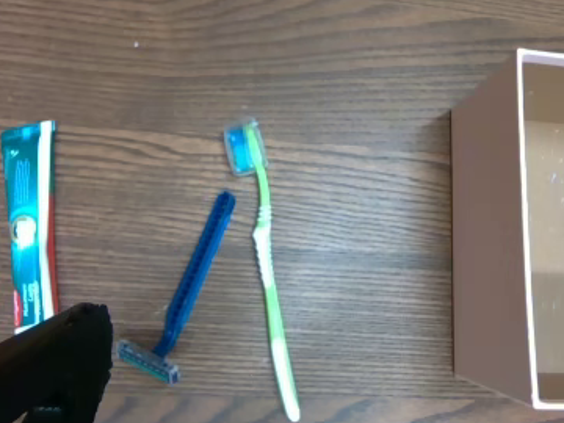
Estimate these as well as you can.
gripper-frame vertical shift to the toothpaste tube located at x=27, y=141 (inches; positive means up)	-2.3
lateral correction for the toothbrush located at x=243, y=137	left
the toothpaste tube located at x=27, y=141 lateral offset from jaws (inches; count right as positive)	-7.8
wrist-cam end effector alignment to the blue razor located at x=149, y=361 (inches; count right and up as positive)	(-4.6, -6.5)
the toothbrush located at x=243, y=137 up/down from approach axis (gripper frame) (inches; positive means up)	-2.5
